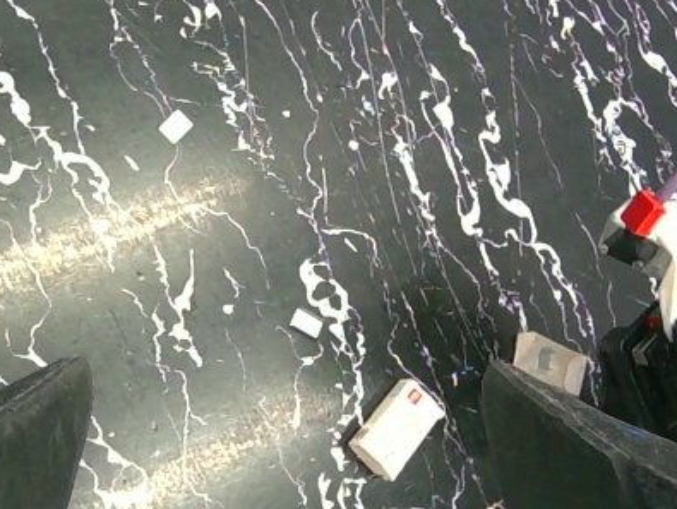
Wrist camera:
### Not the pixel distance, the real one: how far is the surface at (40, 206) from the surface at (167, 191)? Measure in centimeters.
Around 6.8 centimeters

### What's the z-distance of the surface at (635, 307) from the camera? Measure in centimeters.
Around 54.5 centimeters

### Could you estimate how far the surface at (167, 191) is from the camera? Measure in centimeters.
Around 37.0 centimeters

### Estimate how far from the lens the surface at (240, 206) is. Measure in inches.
Around 15.4 inches

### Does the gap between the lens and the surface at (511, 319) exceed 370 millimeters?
Yes

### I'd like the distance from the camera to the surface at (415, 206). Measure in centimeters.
Around 45.2 centimeters

